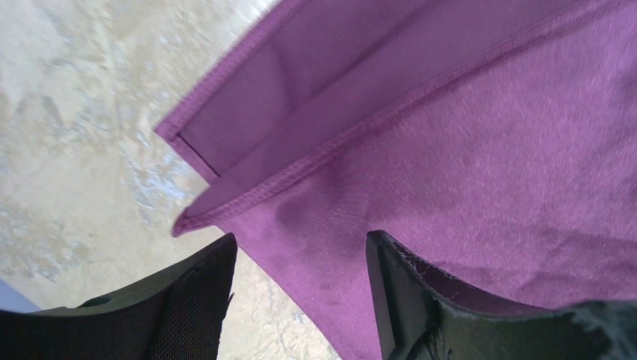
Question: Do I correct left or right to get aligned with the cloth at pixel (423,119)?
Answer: right

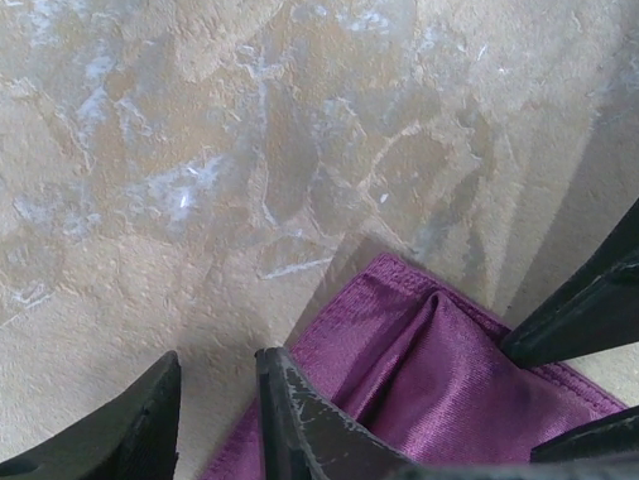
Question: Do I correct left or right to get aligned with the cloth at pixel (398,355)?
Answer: right

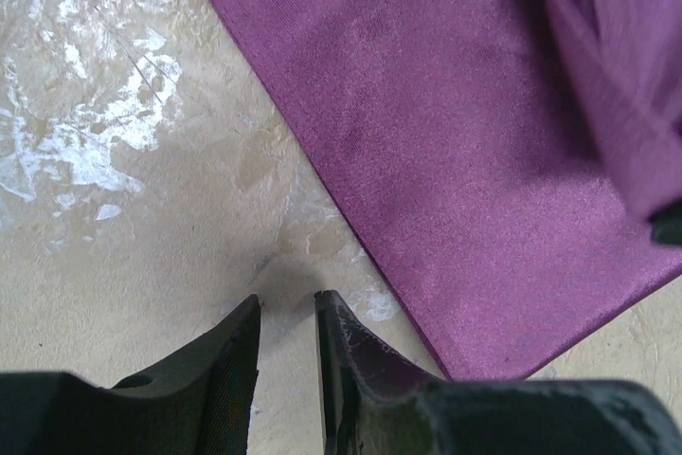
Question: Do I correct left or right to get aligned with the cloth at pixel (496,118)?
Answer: right

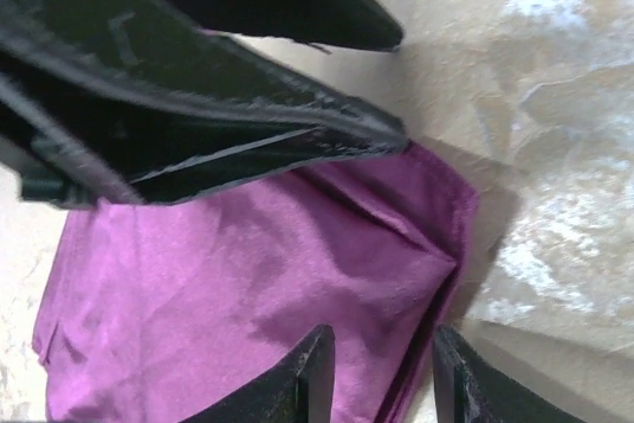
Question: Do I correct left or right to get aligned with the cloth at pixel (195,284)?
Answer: left

